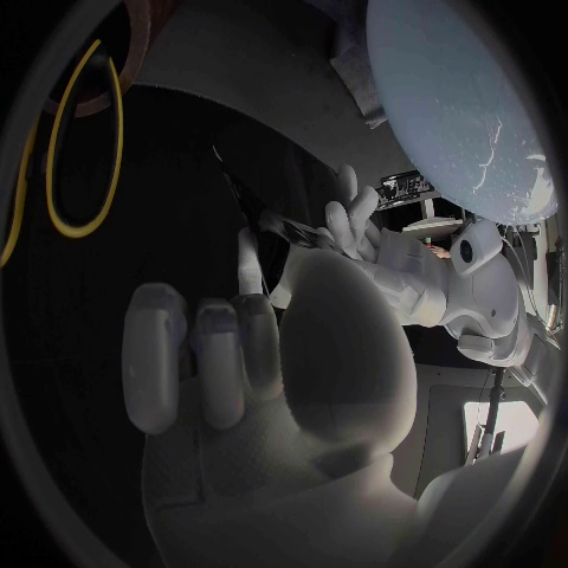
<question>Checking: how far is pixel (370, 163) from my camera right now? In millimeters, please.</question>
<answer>296</answer>
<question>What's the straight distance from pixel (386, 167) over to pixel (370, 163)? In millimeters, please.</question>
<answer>47</answer>
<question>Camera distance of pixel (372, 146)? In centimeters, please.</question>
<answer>24.0</answer>
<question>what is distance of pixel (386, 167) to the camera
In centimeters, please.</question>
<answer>29.7</answer>
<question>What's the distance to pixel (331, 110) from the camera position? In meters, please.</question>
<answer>0.178</answer>
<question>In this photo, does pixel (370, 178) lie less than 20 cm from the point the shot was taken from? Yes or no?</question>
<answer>No</answer>
